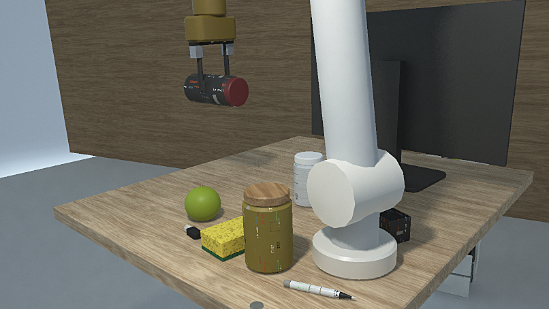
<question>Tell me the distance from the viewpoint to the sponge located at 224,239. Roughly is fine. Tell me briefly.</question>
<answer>Somewhere near 664 millimeters.</answer>
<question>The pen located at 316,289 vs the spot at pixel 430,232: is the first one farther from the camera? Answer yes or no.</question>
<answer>no</answer>
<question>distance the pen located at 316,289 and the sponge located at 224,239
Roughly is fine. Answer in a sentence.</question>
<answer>My estimate is 172 millimeters.</answer>
